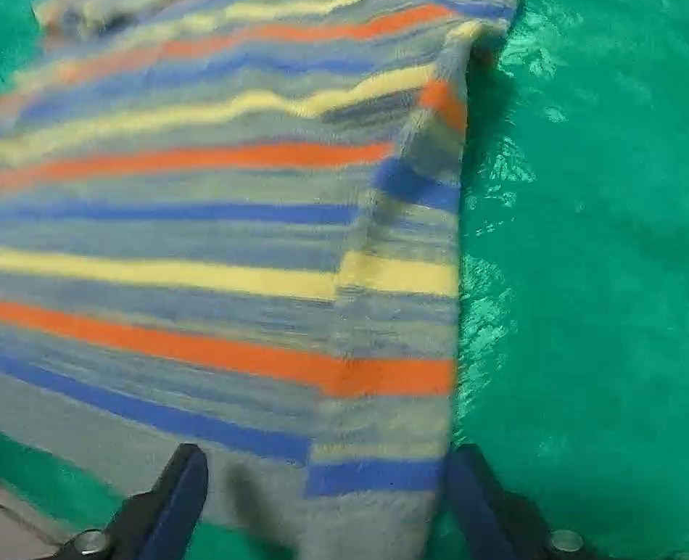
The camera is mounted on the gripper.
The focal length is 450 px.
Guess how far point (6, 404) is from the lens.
6.2 inches, roughly.
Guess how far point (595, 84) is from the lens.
6.4 inches, roughly.
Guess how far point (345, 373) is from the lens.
5.1 inches, roughly.
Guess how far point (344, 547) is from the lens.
4.3 inches, roughly.
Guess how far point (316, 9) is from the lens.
8.3 inches, roughly.
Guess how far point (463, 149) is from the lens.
6.2 inches, roughly.
